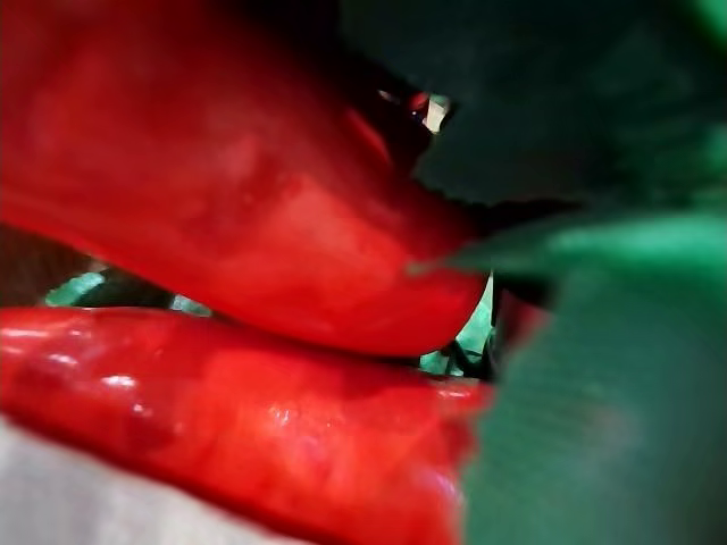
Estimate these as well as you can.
From the viewpoint of this photo, the glossy red-orange carrots @ (251,227) are 8 cm away.
In camera coordinates, pixel (206,248) has a depth of 8 cm.
Pixel (587,248) appears at a camera distance of 6 cm.
The nearer to the camera, of pixel (235,376) and pixel (596,391), is pixel (596,391).
The camera's distance to the dark green leaf @ (591,376) comes out to 6 cm.
Pixel (194,30) appears at a camera distance of 6 cm.
Pixel (390,463) lies at roughly 8 cm from the camera.
